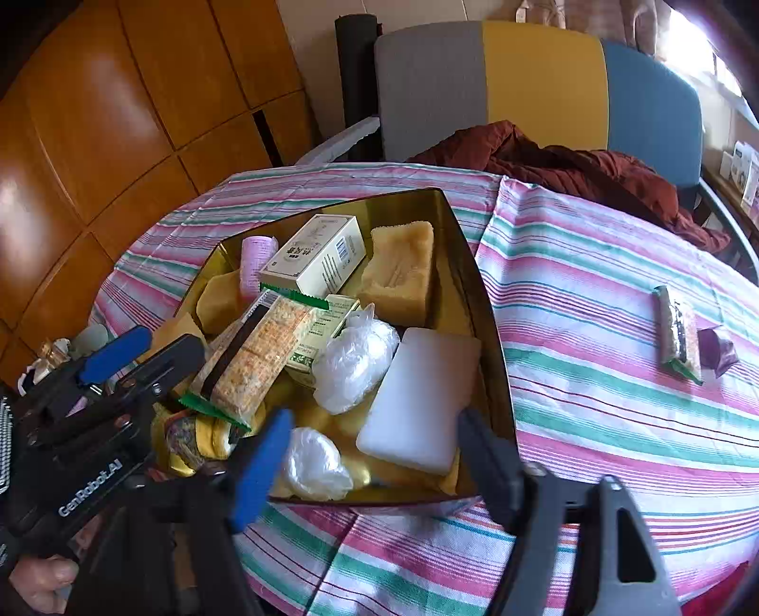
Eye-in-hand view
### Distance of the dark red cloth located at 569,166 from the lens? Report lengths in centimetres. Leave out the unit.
36.9

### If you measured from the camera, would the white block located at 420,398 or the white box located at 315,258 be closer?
white block

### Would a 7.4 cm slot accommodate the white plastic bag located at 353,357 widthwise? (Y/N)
Y

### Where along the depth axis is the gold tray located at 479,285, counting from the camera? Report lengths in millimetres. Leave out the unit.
181

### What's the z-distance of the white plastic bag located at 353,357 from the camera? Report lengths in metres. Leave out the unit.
0.177

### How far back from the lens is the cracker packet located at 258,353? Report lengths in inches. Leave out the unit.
7.0

